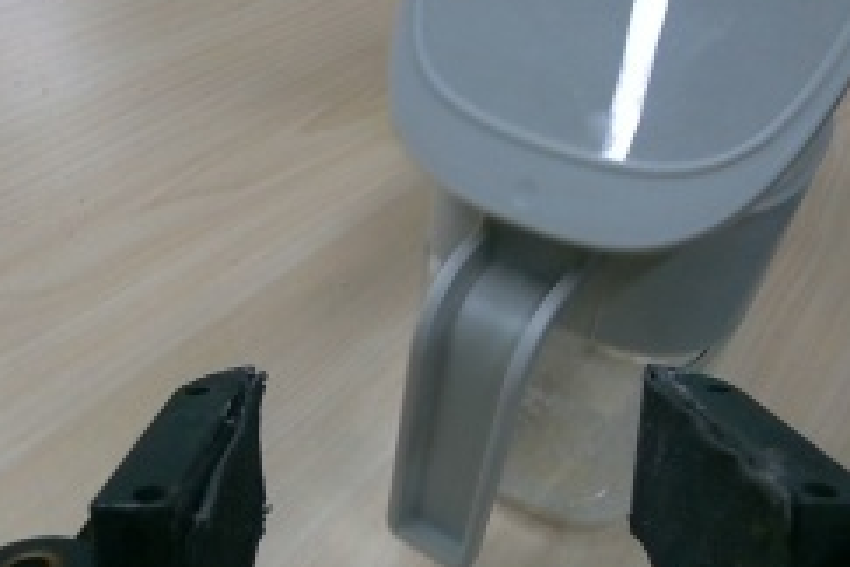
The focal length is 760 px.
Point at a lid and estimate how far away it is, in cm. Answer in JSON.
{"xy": [620, 78], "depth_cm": 13.8}
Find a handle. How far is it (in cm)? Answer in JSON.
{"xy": [512, 274], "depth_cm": 14.4}
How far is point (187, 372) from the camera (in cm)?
24.1
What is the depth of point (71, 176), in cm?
31.5
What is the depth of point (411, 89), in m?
0.15
